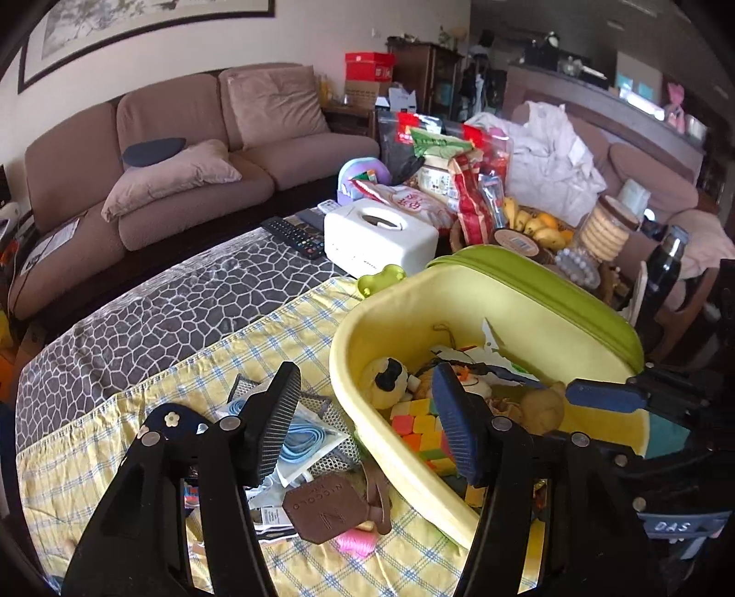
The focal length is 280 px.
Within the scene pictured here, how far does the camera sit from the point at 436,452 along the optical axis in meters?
0.186

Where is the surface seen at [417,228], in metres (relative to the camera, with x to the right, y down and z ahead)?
(0.080, -0.105, 0.425)

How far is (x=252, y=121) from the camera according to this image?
1189 millimetres

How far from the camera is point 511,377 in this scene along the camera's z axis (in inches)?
9.56

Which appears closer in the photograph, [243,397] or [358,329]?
[358,329]

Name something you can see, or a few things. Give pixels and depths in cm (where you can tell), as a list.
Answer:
- yellow checked cloth (92, 447)
- white cat figurine (386, 383): 22.6 cm
- pastel cube puzzle (423, 427): 20.8 cm
- blue cable (299, 436)
- dark pouch (170, 420): 25.1 cm
- yellow bin (349, 390): 16.0 cm

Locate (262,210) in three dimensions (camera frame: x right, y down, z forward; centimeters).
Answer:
(-39.6, -32.9, 100.7)

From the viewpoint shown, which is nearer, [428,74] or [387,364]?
[387,364]

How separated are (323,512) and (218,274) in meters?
0.425

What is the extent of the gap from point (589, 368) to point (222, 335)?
0.453 m

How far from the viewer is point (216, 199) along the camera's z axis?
83.2cm

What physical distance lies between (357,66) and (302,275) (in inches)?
78.38

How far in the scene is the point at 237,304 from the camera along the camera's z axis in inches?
16.42

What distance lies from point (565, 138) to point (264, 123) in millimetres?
1530

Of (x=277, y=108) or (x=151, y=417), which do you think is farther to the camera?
(x=277, y=108)

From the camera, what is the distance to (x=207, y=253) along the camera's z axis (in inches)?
20.40

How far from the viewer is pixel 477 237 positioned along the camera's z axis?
18.38 inches

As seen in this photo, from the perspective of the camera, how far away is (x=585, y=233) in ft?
1.285
